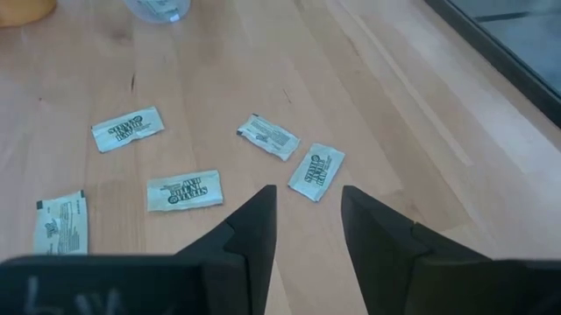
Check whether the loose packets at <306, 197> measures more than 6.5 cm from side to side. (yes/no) no
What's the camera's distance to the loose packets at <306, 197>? 25.0 cm
